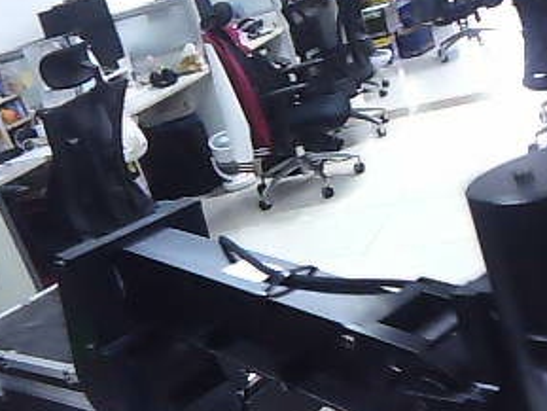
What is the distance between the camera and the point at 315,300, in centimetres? roughly 34.5 cm
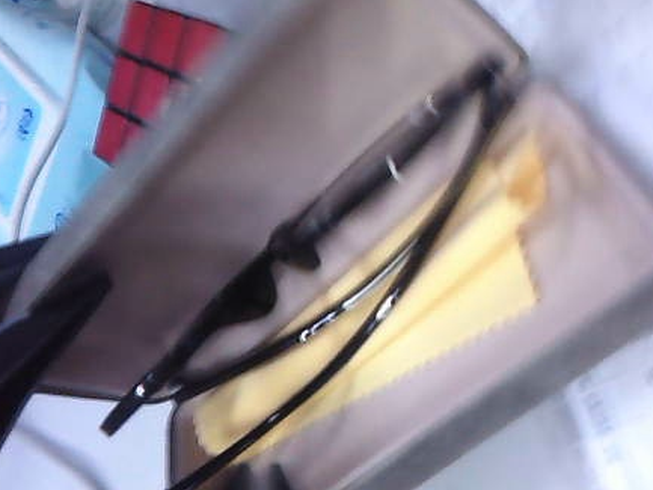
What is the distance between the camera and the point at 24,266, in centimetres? roughly 17.7 cm
